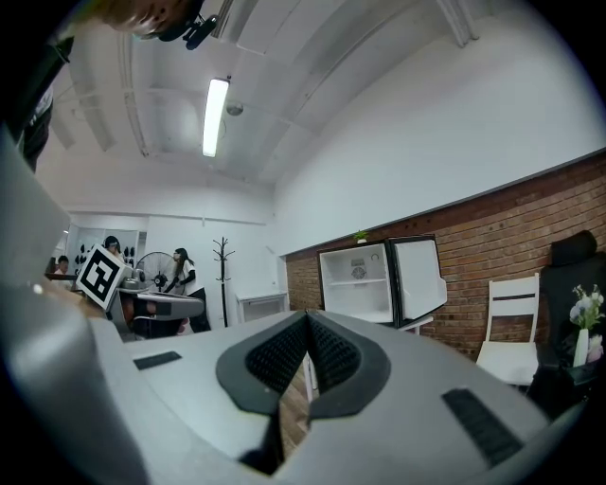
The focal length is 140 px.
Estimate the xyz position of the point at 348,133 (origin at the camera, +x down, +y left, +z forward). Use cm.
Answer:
(-125.3, -50.8, 139.4)

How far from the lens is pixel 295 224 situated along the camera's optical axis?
2.278 metres

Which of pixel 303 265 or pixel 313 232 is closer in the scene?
pixel 313 232

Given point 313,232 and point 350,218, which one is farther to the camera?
point 313,232

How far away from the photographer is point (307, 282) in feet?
7.250

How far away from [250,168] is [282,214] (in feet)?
3.759

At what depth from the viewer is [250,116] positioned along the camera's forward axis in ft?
5.027

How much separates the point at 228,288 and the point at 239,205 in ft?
5.243

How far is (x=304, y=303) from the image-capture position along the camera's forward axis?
7.351 feet

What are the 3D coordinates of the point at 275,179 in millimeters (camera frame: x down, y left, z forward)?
(-1347, 660, 2960)

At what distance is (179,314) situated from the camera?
0.453ft

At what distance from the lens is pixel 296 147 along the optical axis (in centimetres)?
214.8

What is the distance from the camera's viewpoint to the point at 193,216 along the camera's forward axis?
214.2 centimetres

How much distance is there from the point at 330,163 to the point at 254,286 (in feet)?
7.694

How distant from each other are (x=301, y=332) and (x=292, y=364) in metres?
0.022

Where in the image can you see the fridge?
[364,282]

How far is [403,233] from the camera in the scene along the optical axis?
1.071 metres

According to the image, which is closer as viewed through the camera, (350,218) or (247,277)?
(350,218)
